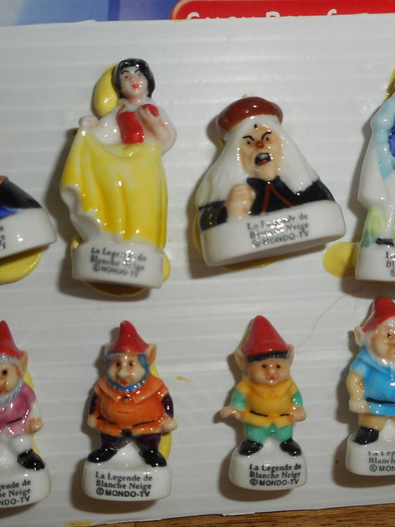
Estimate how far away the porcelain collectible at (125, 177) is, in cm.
11.4
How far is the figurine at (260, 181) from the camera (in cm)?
11.5
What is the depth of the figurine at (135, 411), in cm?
12.1
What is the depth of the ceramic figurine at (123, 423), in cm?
12.1
